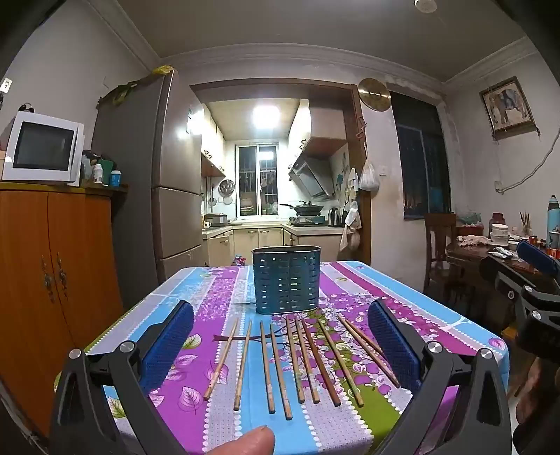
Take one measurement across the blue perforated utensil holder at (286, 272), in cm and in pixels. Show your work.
True span ≈ 14.1 cm
Edge pixels: (254, 281), (319, 277)
Apparent span = √((319 - 254)² + (281 - 277)²) = 65 px
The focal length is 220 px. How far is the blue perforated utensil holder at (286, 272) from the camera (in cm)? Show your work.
Distance = focal length · true span / apparent span = 220 · 14.1 / 65 = 47.7 cm
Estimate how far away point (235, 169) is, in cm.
372.1
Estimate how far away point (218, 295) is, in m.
0.573
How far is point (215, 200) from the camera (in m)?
3.667
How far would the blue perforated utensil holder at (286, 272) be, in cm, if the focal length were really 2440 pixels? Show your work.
Distance = focal length · true span / apparent span = 2440 · 14.1 / 65 = 529.3 cm
